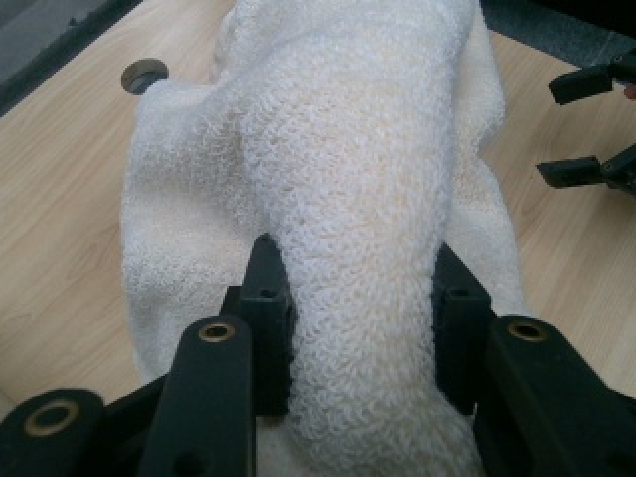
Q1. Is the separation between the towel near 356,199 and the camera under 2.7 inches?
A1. no

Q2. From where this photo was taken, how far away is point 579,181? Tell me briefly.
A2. Looks like 12.6 inches.

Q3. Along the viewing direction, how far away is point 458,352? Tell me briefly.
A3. Roughly 3.2 inches.

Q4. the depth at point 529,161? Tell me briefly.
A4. Close to 15.2 inches.

